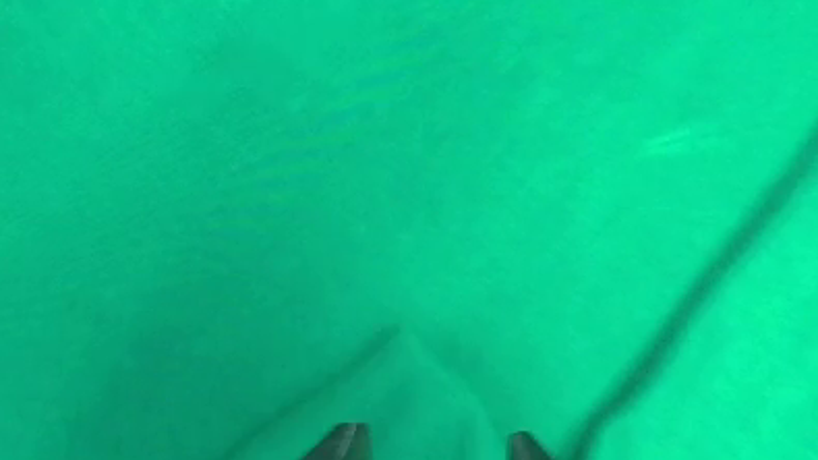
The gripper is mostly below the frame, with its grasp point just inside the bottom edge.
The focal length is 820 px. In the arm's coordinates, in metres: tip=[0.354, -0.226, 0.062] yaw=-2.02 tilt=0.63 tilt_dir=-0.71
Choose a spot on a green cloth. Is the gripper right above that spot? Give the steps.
Green cloth: at (692, 162)
Going straight down, the gripper lands at: (398, 370)
Offset right in the image ≈ 0.071 m
Offset up in the image ≈ 0.049 m
Image right, in the arm's axes = (cos(yaw), sin(yaw)) = (cos(-2.02), sin(-2.02)) = (-0.434, -0.901)
Image up, in the arm's axes = (-sin(yaw), cos(yaw)) = (0.901, -0.434)
Move = offset right × image right + offset up × image up = 0.071 × (-0.434, -0.901) + 0.049 × (0.901, -0.434) = (0.013, -0.085) m
Target = tip + move = (0.354, -0.226) + (0.013, -0.085) = (0.367, -0.311) m
Length of the move = √(0.013² + (-0.085)²) = 0.086 m
Lined up (within 0.02 m)? 0.086 ≥ 0.02, so no
